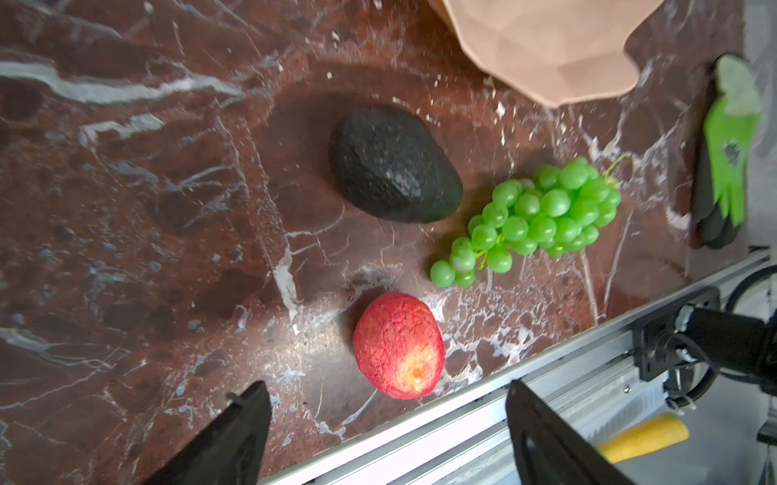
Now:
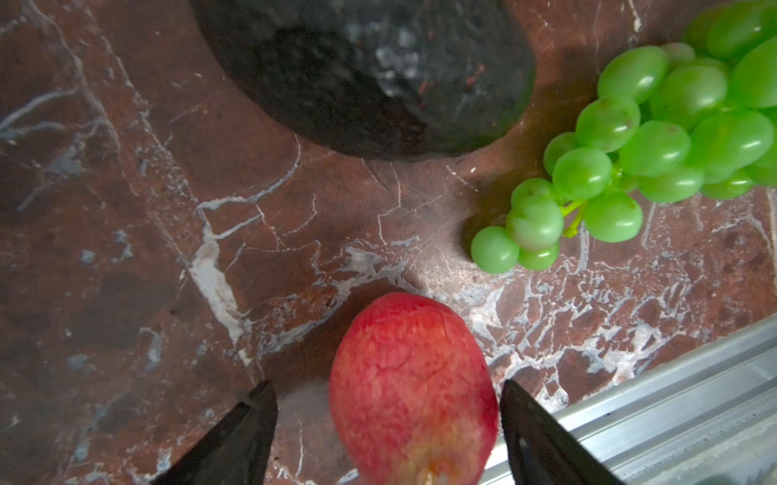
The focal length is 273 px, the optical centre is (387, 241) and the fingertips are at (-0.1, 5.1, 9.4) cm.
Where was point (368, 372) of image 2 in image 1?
[385, 324]
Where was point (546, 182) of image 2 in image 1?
[468, 239]
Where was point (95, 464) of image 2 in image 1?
[187, 399]
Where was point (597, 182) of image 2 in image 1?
[491, 241]
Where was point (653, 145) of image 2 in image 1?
[513, 226]
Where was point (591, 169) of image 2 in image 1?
[488, 235]
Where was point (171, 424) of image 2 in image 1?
[242, 373]
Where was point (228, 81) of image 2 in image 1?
[312, 171]
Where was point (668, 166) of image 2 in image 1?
[520, 237]
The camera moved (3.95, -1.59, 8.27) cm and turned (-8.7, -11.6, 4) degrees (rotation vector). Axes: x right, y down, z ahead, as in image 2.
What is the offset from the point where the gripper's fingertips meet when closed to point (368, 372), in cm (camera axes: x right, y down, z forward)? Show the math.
Same point in image 1: (385, 324)
Lens distortion: small
Corrected for the turn = (385, 324) rotated by (8.7, 11.6, -4) degrees = (444, 280)
Disparity in y = 280 - 372 = -92 px
Pixels from centre = 280 - 241 = 39 px
Depth = (focal length * move down - pixels from centre * move ahead) / disparity = (273 * (-1.59) - 39 * 8.27) / (-92) = (-434.07 - 322.53) / (-92) = -756.6 / (-92) = 8.2 cm
Right of the camera ~ -0.6 cm
Down from the camera ~ 3.7 cm
Offset = (right, down, depth) - fingertips = (-0.6, 3.7, 8.2) - (-0.1, 5.1, 9.4) = (-0.5, -1.4, -1.2) cm
Is that point where the fingertips would close? maybe
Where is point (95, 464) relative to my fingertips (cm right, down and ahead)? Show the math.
Same point in image 1: (187, 399)
Lens distortion: small
Corrected for the turn = (187, 399) rotated by (8.7, 11.6, -4) degrees = (280, 344)
Disparity in x = 280 - 95 = 185 px
Pixels from centre = 280 - 387 = -107 px
Depth = (focal length * move right - pixels from centre * move ahead) / disparity = (273 * 3.95 - (-107) * 8.27) / 185 = (1078.35 - (-884.89)) / 185 = 1963.24 / 185 = 10.6 cm
Right of the camera ~ -11.4 cm
Down from the camera ~ 8.1 cm
Offset = (right, down, depth) - fingertips = (-11.4, 8.1, 10.6) - (-0.1, 5.1, 9.4) = (-11.3, 3.0, 1.2) cm
Is that point where the fingertips would close? no
